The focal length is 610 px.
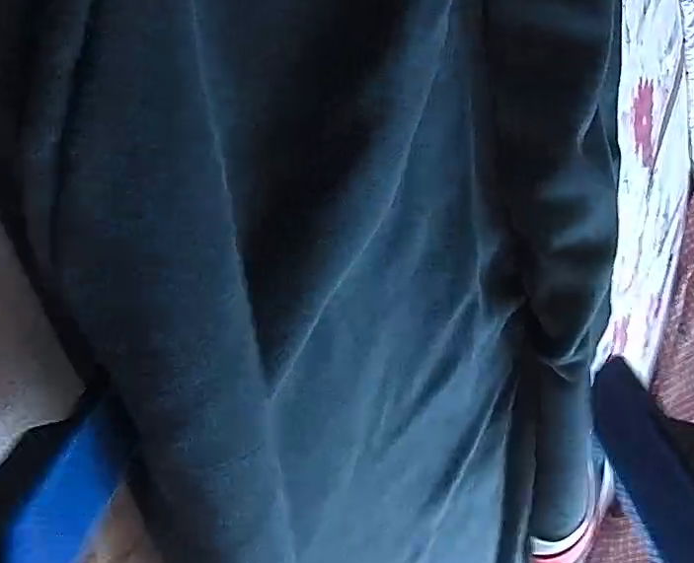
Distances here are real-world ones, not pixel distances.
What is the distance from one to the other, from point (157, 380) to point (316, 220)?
0.188ft

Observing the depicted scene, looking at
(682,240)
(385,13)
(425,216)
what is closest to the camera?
(385,13)

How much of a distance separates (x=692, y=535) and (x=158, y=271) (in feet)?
0.291

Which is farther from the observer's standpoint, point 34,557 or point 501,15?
point 501,15

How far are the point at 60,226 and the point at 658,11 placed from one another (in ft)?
2.130

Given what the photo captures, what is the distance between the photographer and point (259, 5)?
12.4cm

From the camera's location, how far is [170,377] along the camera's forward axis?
10.1cm

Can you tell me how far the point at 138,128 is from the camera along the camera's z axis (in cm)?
8.9

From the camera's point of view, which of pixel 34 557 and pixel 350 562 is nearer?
pixel 34 557

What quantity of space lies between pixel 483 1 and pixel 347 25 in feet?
0.332

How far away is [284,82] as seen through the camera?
135 mm

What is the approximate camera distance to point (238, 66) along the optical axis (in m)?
0.126

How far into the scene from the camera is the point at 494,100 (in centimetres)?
23.1

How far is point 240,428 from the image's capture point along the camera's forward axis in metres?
0.112

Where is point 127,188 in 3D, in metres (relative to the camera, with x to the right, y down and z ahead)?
(-0.034, -0.014, 0.091)

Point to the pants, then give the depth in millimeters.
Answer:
[285,94], 136 millimeters

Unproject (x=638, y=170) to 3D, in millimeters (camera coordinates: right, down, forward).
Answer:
(286, -103, 545)

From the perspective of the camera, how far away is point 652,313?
0.805m
